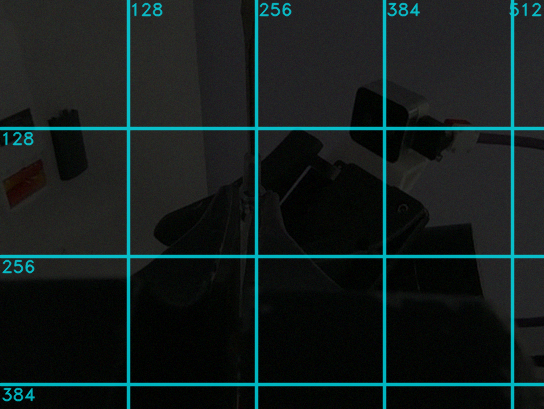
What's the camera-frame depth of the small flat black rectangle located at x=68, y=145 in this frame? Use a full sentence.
The distance from the camera to the small flat black rectangle located at x=68, y=145 comes out to 38.8 cm.
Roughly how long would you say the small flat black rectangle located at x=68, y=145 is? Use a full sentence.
A ruler laid along the small flat black rectangle located at x=68, y=145 would read about 5.8 cm.
